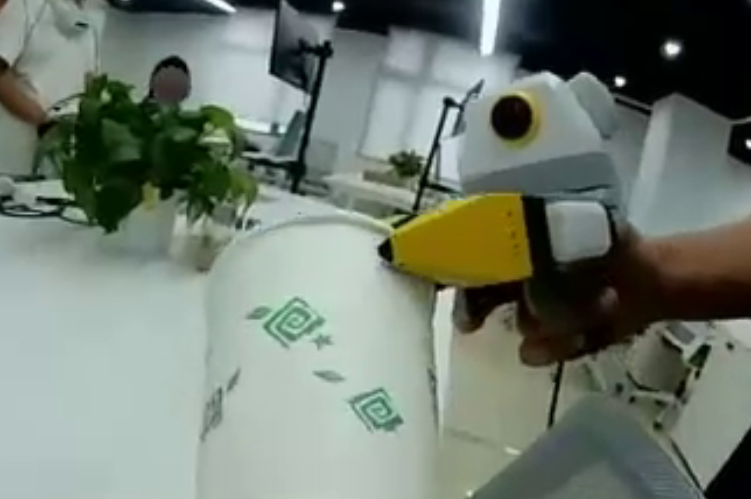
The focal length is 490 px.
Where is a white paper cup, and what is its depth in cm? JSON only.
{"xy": [323, 418], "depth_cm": 9.6}
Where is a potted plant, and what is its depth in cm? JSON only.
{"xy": [136, 162], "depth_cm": 71.2}
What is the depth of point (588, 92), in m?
0.20
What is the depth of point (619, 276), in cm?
22.5
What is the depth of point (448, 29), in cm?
498.1
